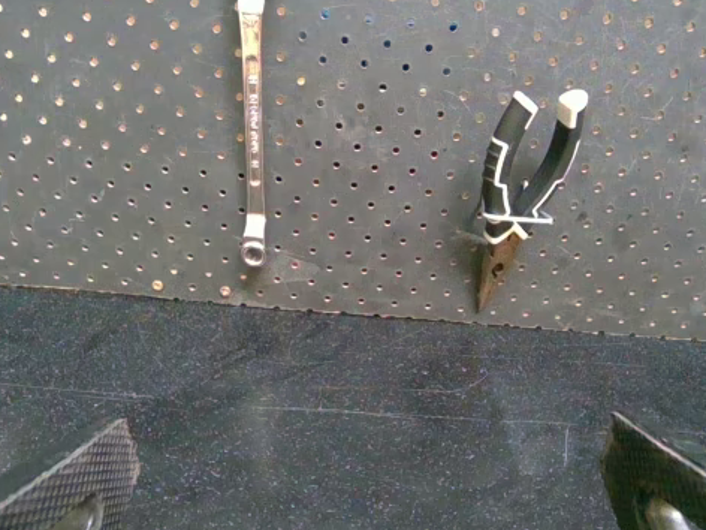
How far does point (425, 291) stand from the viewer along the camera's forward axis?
370 mm

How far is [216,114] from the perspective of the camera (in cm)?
31.5

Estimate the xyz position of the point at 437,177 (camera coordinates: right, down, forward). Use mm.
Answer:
(58, -60, 331)

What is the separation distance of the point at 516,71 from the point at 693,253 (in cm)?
19.3

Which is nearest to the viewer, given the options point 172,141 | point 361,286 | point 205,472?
point 205,472

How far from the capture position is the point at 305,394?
1.000ft

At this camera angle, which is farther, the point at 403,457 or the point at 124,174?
the point at 124,174

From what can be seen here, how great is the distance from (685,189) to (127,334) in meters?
0.40

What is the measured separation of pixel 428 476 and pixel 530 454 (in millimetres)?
64

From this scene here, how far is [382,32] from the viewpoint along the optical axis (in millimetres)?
292

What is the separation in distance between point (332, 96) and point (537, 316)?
0.23 meters

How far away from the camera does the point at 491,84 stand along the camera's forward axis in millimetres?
304

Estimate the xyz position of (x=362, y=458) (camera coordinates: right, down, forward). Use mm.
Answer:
(5, 107, 266)

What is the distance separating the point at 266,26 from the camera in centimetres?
29.1

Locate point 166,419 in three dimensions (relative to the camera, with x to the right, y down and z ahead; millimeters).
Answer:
(-107, 89, 279)

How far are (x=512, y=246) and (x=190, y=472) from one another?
243 millimetres

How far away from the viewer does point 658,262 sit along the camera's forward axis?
0.35 meters

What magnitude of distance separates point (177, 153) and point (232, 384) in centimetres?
15.7

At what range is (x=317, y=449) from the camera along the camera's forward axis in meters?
0.27

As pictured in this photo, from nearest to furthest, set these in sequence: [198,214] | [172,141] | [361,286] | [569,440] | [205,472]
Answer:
1. [205,472]
2. [569,440]
3. [172,141]
4. [198,214]
5. [361,286]

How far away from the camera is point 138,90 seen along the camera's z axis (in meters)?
0.31

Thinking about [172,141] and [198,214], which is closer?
[172,141]

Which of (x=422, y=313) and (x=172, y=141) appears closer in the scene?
(x=172, y=141)
